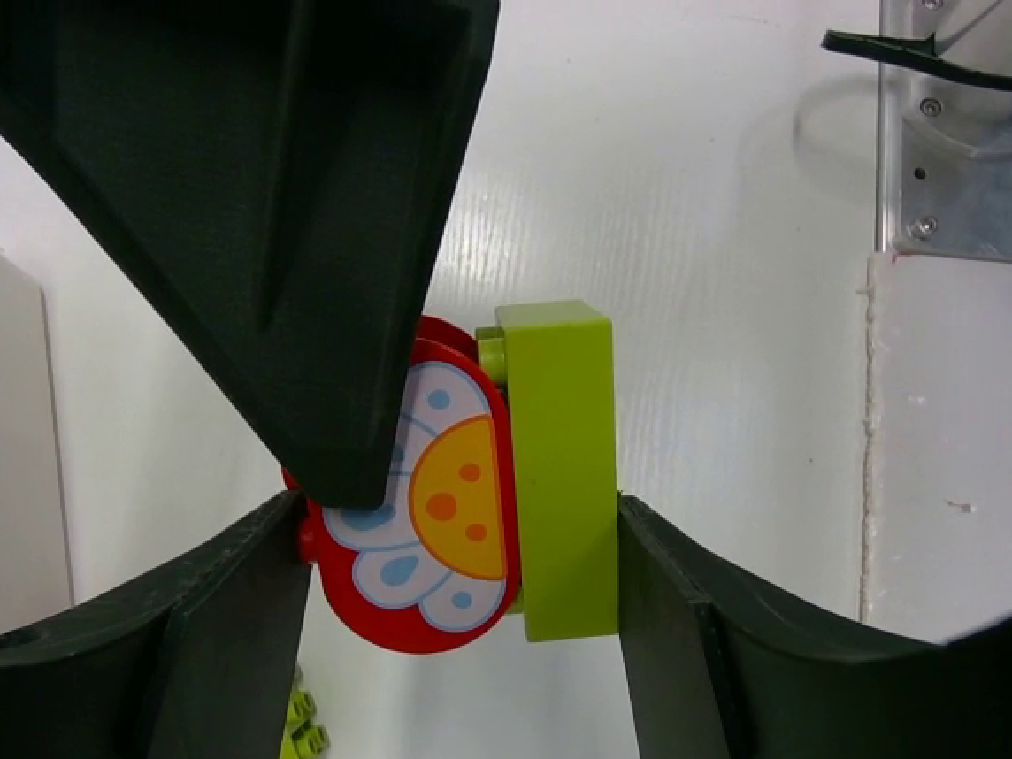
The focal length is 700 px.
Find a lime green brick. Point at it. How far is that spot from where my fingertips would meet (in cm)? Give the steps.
Where the fingertips would meet: at (461, 511), depth ≈ 14.9 cm
Lime green brick: at (559, 344), depth ≈ 12.1 cm
Forward = object depth − fingertip depth = 12.1 − 14.9 = -2.8 cm
Right of the fingertips ≈ 1.8 cm
Down from the fingertips ≈ -3.3 cm
Total distance = √(forward² + right² + down²) = √((-2.8)² + 1.8² + (-3.3)²) = 4.7 cm
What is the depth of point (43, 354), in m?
0.333
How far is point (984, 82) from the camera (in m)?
0.309
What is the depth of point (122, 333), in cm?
34.0
